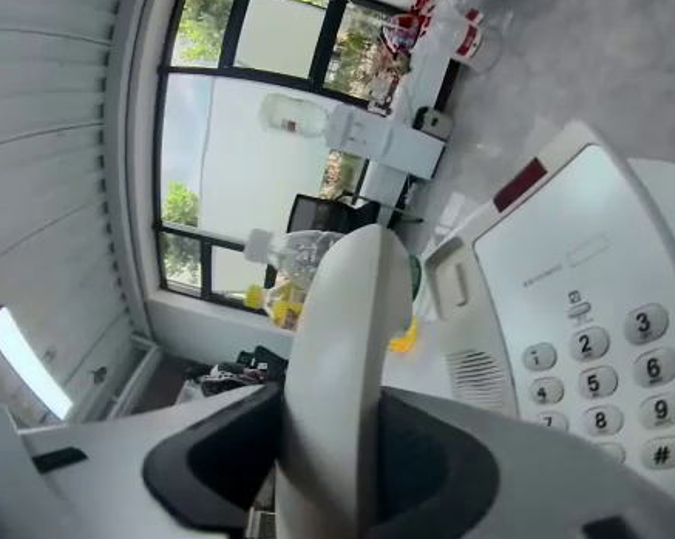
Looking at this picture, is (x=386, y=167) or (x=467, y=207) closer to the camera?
(x=467, y=207)

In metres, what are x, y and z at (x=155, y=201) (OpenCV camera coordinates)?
(-2.099, -0.801, 2.174)

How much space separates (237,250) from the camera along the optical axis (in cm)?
250.7

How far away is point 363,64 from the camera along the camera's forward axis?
5.467ft

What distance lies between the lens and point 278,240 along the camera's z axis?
8.57 inches

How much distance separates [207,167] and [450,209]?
228.8 cm

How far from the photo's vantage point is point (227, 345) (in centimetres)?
298.4

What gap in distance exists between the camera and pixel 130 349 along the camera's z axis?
2556 millimetres

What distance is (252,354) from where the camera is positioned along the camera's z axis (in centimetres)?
235.1

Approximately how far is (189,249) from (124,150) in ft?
4.442

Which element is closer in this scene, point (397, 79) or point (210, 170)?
point (397, 79)

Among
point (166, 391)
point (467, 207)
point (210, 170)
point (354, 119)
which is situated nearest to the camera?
point (467, 207)

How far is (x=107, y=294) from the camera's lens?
6.492ft

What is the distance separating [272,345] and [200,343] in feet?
3.680

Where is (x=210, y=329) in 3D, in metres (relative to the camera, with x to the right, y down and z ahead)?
(-1.718, 0.828, 2.833)

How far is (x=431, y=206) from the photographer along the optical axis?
63.55 inches

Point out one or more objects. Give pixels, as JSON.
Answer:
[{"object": "cream handset", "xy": [340, 391]}]

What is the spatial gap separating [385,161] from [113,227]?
2.814 metres
